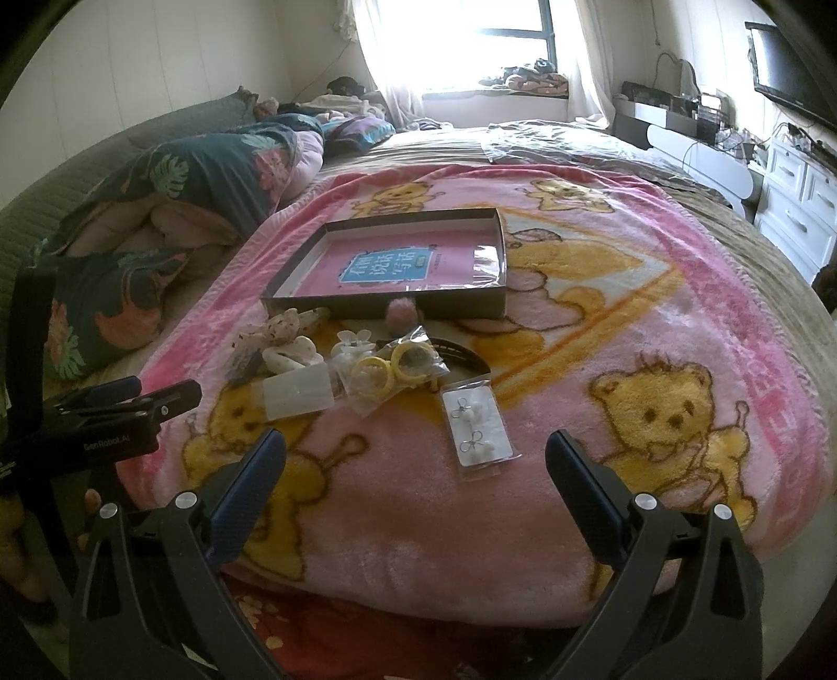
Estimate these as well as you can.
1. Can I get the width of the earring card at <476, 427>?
Something like 4.1cm.
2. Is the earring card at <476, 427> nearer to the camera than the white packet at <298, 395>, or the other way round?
The earring card, by the look of it.
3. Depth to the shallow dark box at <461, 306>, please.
Somewhere near 33.2cm.
